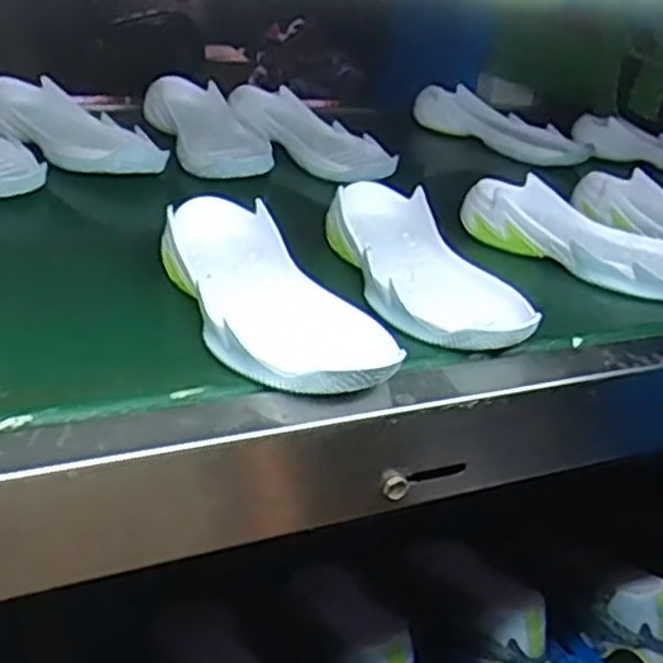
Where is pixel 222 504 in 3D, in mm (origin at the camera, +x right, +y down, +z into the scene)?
(-115, 182, 860)

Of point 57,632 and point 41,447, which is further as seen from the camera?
point 57,632

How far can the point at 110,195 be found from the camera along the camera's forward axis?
0.734 m

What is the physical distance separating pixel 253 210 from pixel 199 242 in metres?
0.054

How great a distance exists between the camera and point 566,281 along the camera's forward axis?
0.700 metres

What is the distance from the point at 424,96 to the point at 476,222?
42.4 centimetres

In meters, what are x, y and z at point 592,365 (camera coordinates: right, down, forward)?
(0.179, 0.023, 0.553)

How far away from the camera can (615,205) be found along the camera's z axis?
78.5 cm

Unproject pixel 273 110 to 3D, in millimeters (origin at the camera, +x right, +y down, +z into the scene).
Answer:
(-65, -249, 927)

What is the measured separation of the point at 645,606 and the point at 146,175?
644 millimetres

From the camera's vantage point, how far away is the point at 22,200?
70.1 centimetres

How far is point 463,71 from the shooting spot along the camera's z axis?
131.4cm

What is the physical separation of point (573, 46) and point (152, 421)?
0.881 metres

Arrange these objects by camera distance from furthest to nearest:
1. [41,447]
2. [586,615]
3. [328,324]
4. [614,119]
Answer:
[614,119] > [586,615] > [328,324] > [41,447]

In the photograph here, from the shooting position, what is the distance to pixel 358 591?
2.740 feet

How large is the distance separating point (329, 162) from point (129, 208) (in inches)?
8.60

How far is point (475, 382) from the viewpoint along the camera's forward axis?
21.08 inches

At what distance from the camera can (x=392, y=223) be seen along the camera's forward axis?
0.684 meters

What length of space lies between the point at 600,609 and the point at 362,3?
1.130 m

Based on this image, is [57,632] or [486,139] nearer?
[57,632]

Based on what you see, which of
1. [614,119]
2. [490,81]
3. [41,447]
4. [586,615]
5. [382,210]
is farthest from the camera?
[490,81]

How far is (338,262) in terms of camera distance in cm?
70.4

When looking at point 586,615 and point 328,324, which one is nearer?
point 328,324
